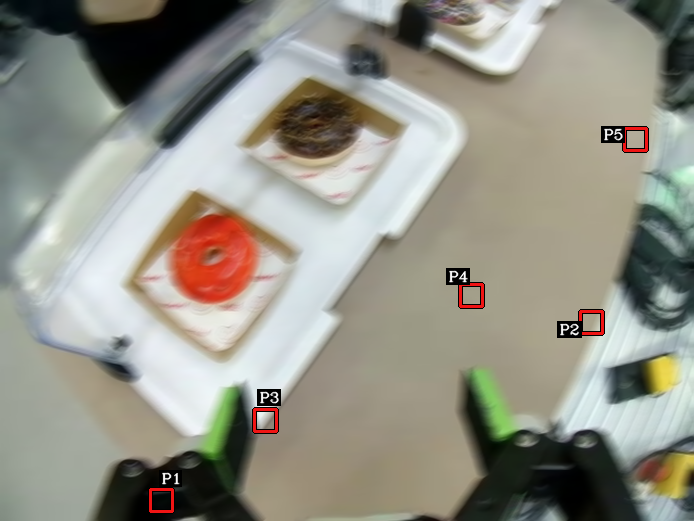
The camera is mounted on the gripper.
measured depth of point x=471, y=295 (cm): 40
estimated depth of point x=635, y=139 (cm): 47
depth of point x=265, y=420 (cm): 36
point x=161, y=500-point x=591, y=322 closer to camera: point x=161, y=500
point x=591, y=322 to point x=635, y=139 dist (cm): 32
